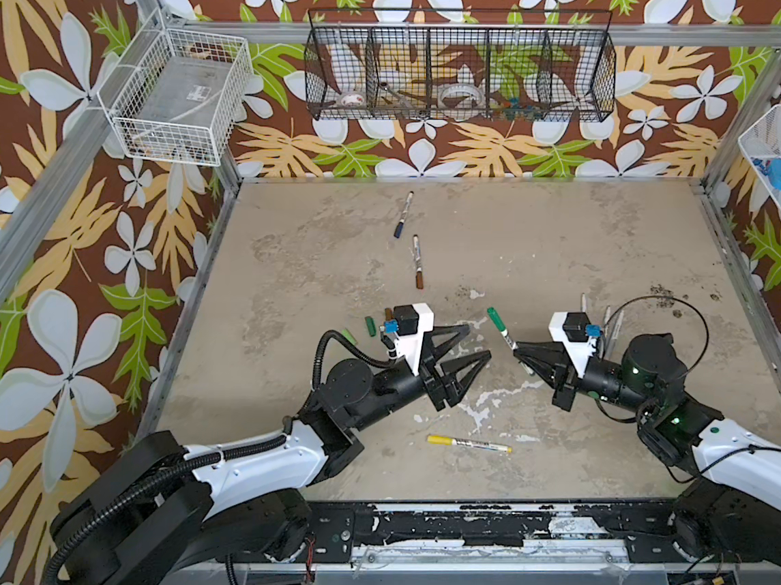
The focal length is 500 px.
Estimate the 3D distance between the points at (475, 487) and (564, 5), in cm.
85.6
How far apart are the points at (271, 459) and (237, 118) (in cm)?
82.2
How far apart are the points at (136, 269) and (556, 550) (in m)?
0.832
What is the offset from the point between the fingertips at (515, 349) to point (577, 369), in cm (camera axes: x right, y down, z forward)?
7.4, 0.8, -7.8
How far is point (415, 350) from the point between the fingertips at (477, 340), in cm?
11.0
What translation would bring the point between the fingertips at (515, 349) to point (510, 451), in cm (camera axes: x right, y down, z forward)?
0.2, 18.7, 7.6
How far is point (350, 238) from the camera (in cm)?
111.9
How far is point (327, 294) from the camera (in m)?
1.027
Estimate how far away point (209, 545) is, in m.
0.529
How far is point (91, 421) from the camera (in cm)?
75.8
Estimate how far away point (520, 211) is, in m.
1.175
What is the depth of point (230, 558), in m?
0.734
